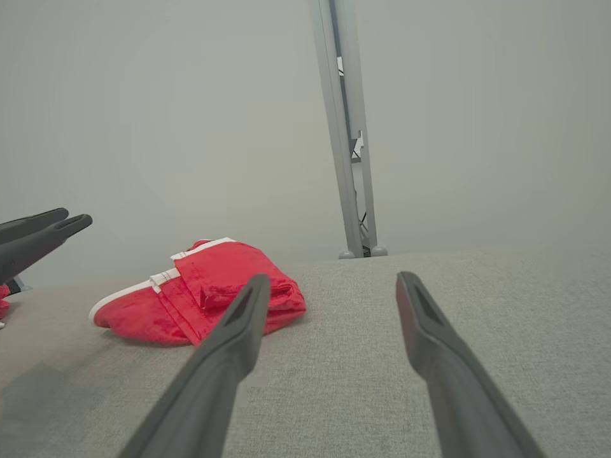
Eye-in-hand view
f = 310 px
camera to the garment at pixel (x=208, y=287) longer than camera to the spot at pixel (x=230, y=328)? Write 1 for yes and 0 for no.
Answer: 1
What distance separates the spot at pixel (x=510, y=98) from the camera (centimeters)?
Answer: It's about 53.9 centimeters away.
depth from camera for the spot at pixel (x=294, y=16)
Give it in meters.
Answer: 0.558 meters.
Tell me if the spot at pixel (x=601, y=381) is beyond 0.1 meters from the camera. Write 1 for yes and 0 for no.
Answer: 1
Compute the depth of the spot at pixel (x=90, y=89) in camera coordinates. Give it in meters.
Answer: 0.669 meters or so.
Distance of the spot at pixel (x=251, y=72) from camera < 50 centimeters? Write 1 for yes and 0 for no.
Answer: 0
